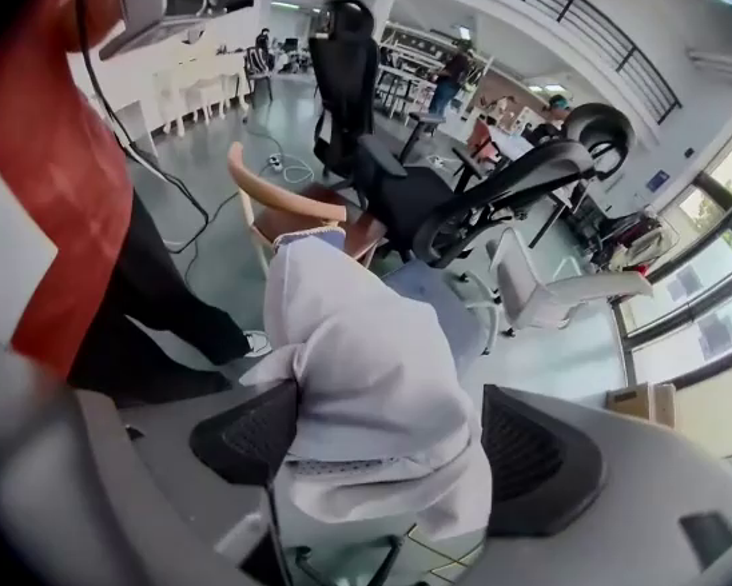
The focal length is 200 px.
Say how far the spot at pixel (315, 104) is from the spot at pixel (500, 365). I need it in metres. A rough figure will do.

~4.0 meters

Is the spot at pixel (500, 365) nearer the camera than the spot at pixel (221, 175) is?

yes

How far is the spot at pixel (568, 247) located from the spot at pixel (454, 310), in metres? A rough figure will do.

~3.5 meters

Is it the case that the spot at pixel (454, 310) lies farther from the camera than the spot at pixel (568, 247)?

no

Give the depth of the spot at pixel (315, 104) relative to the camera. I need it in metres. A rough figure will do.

~2.4 meters

